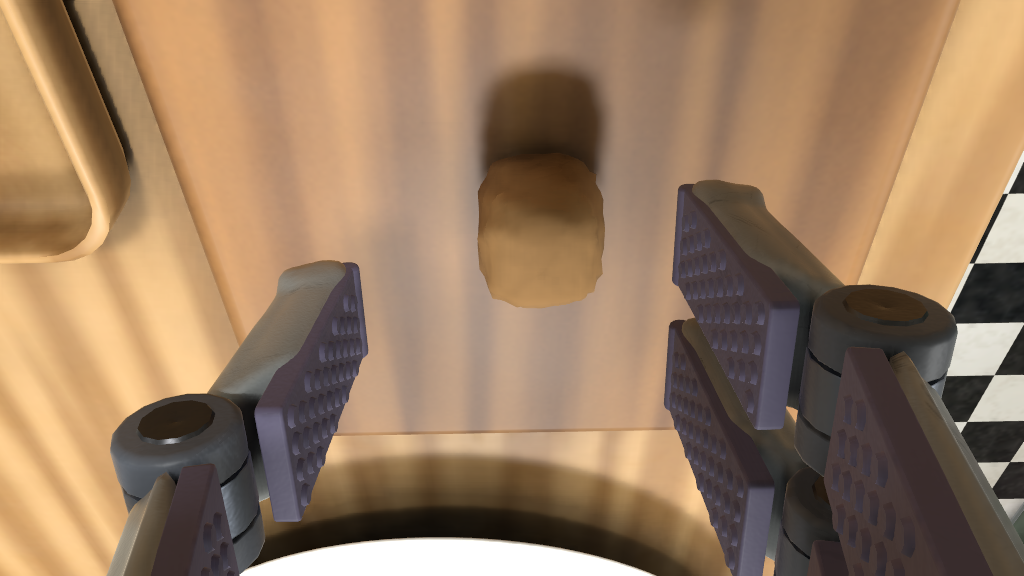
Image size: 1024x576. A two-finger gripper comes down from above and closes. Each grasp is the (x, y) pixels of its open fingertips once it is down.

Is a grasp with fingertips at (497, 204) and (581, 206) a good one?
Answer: No

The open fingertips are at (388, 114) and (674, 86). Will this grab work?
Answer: No

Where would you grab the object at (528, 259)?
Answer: [[431, 206], [647, 204]]

